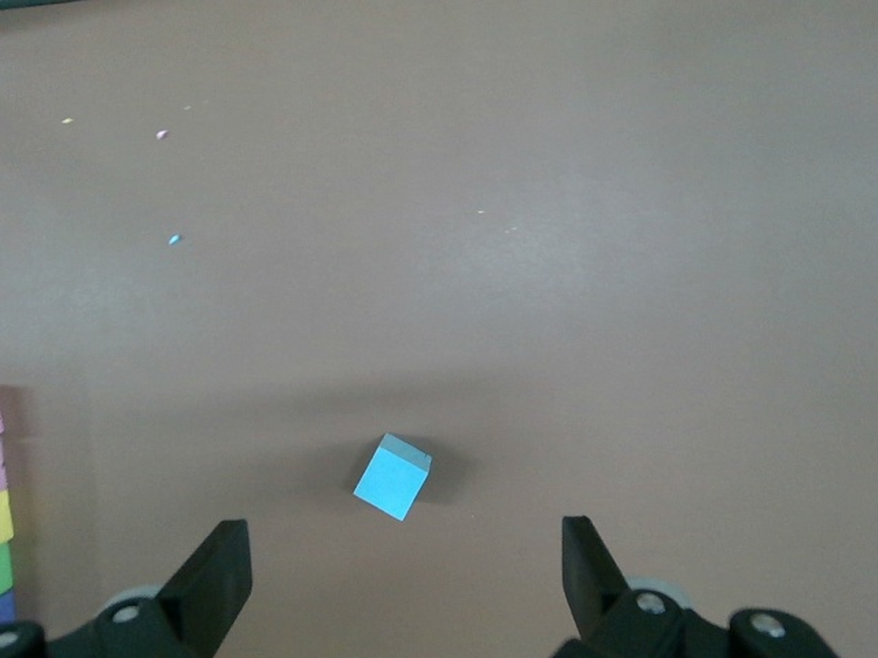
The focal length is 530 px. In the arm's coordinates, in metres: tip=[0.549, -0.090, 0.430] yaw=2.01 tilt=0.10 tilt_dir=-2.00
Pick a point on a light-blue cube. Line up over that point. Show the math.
Light-blue cube: pixel (398, 472)
Where the gripper would land: (455, 369)
Offset right in the image ≈ -0.057 m
Offset up in the image ≈ -0.098 m
Image right, in the arm's axes = (cos(yaw), sin(yaw)) = (cos(2.01), sin(2.01)) = (-0.425, 0.905)
Image up, in the arm's axes = (-sin(yaw), cos(yaw)) = (-0.905, -0.425)
Move = offset right × image right + offset up × image up = -0.057 × (-0.425, 0.905) + (-0.098) × (-0.905, -0.425) = (0.113, -0.010) m
New position = tip + move = (0.549, -0.090) + (0.113, -0.010) = (0.662, -0.100) m
Distance to move = √(0.113² + (-0.010)²) = 0.113 m
Lined up before the move (within 0.02 m)? 0.113 ≥ 0.02, so no
